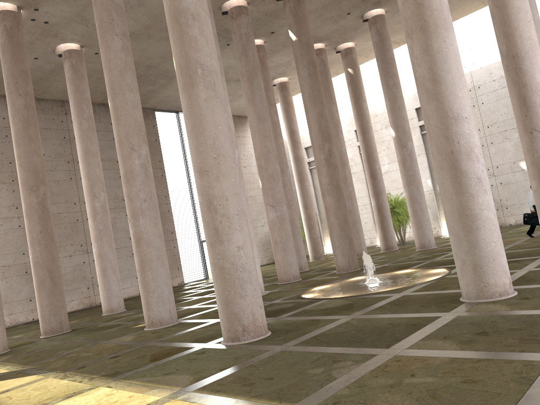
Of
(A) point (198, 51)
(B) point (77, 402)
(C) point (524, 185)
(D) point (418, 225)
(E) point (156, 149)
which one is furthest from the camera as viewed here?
(E) point (156, 149)

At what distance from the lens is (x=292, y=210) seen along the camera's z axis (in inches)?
804

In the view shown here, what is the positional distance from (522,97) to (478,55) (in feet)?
50.6

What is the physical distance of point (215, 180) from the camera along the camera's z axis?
802 centimetres

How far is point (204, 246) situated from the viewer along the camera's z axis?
1110 inches

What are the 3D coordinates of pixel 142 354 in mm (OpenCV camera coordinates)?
(-2316, 2757, 8503)

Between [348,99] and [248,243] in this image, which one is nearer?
[248,243]

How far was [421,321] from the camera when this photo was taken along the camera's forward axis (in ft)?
22.6

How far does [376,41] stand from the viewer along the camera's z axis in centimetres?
2030

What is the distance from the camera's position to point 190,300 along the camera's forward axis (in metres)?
16.9

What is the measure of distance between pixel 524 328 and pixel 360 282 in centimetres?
699

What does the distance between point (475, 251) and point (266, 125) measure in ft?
35.0

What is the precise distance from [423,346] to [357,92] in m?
19.1

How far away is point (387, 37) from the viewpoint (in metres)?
20.2

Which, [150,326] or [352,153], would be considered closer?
[150,326]

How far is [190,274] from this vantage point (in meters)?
27.6

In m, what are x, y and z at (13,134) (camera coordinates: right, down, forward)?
(-7.98, -2.12, 14.54)

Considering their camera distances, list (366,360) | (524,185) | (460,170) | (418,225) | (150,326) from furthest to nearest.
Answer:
(524,185) > (418,225) > (150,326) > (460,170) > (366,360)

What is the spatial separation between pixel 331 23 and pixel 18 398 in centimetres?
1877

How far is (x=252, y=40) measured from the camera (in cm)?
1729

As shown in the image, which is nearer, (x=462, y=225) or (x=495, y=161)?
(x=462, y=225)

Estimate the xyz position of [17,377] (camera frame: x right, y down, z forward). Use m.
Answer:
(-4.60, 3.19, 8.51)

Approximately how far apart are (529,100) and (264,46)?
13.4 meters
